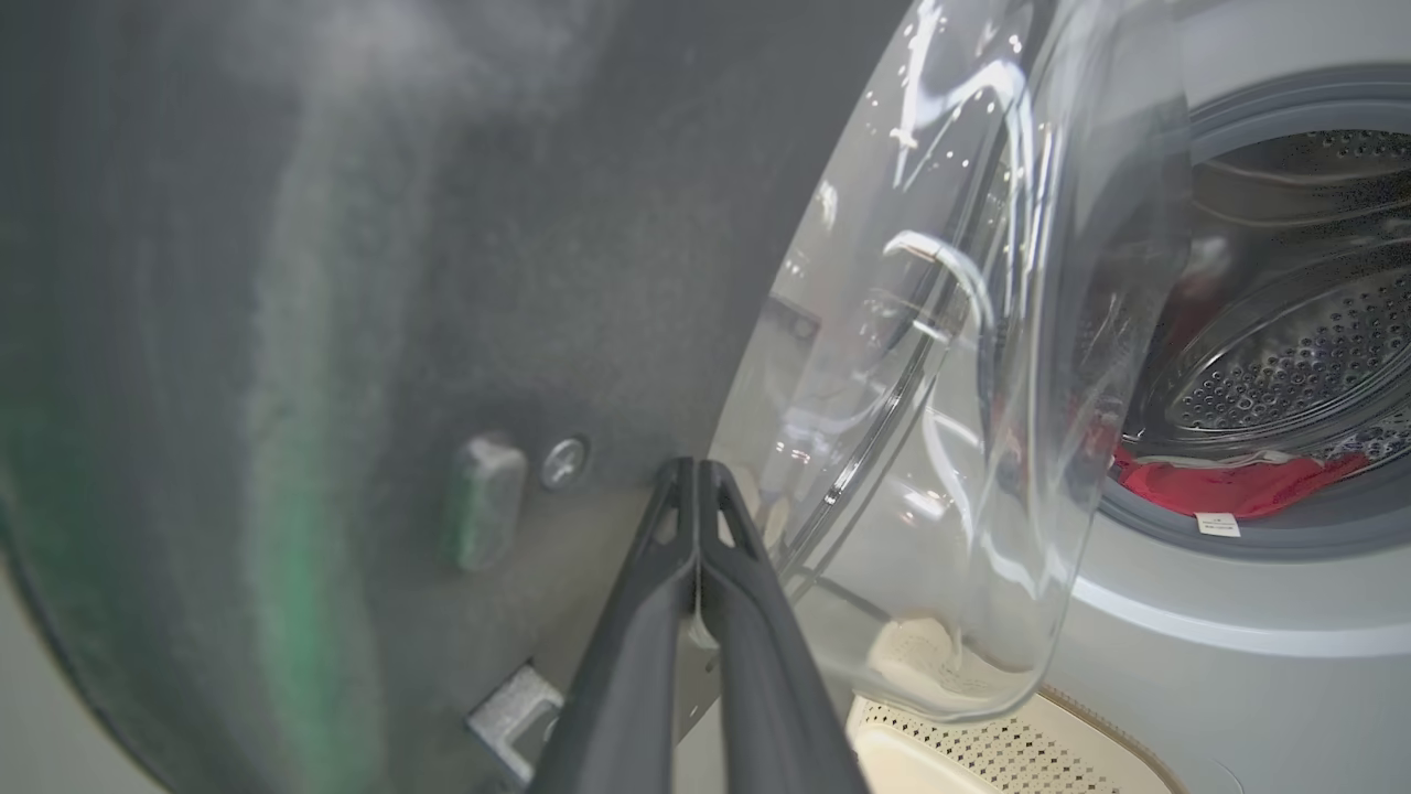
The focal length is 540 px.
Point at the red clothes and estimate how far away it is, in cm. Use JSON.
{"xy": [1235, 485], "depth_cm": 40.8}
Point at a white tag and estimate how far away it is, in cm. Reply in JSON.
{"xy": [1216, 524], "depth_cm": 40.8}
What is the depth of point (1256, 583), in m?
0.40
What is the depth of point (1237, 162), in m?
0.33
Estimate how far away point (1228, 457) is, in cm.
41.2
